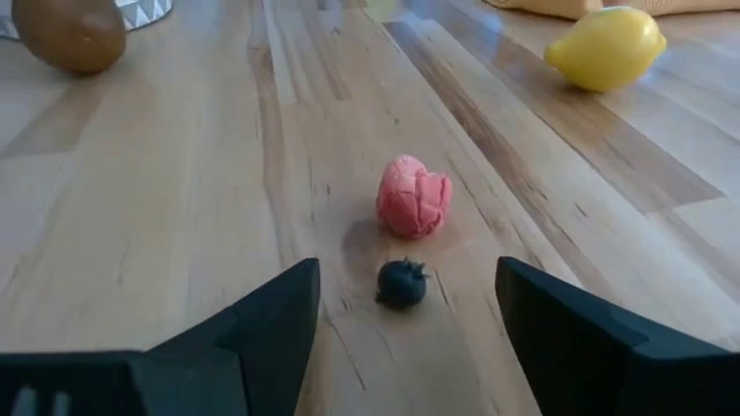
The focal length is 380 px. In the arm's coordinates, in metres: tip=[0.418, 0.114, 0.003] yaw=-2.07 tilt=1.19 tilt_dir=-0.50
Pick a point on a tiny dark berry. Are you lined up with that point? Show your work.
Tiny dark berry: at (402, 283)
Going straight down, the gripper lands at: (413, 292)
Error right in the image ≈ -0.004 m
Error up in the image ≈ 0.003 m
Image right, in the arm's axes = (cos(yaw), sin(yaw)) = (cos(-2.07), sin(-2.07)) = (-0.479, -0.878)
Image up, in the arm's axes = (-sin(yaw), cos(yaw)) = (0.878, -0.479)
Move = error right * image right + error up * image up = -0.004 * (-0.479, -0.878) + 0.003 * (0.878, -0.479) = (0.005, 0.002) m
Goal = tip + move = (0.418, 0.114) + (0.005, 0.002) = (0.423, 0.116) m
Distance to move = sqrt(0.005^2 + 0.002^2) = 0.005 m
Lined up (within 0.02 m)? 0.005 < 0.02, so yes
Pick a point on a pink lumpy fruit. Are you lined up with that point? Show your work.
Pink lumpy fruit: at (413, 195)
Going straight down, the gripper lands at: (413, 292)
Error right in the image ≈ 0.001 m
Error up in the image ≈ 0.029 m
Image right, in the arm's axes = (cos(yaw), sin(yaw)) = (cos(-2.07), sin(-2.07)) = (-0.479, -0.878)
Image up, in the arm's axes = (-sin(yaw), cos(yaw)) = (0.878, -0.479)
Move = error right * image right + error up * image up = 0.001 * (-0.479, -0.878) + 0.029 * (0.878, -0.479) = (0.025, -0.015) m
Goal = tip + move = (0.418, 0.114) + (0.025, -0.015) = (0.443, 0.099) m
Distance to move = sqrt(0.025^2 + (-0.015)^2) = 0.029 m
Lined up (within 0.02 m)? 0.029 >= 0.02, so no
